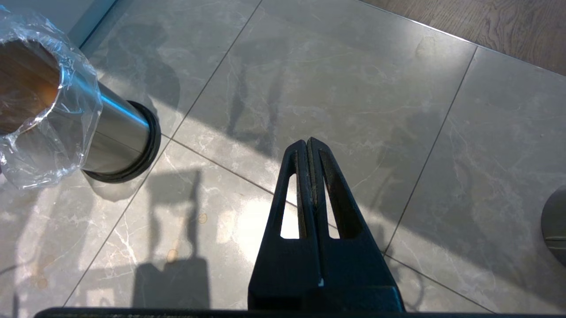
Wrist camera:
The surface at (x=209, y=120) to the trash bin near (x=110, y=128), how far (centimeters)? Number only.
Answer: 22.5
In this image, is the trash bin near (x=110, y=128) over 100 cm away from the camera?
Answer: Nope
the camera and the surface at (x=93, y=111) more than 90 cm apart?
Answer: Nope
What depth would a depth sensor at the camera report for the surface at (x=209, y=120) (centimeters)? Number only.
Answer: 73.1
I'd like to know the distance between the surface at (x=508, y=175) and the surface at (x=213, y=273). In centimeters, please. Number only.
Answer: 70.3
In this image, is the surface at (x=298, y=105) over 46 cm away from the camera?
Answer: Yep
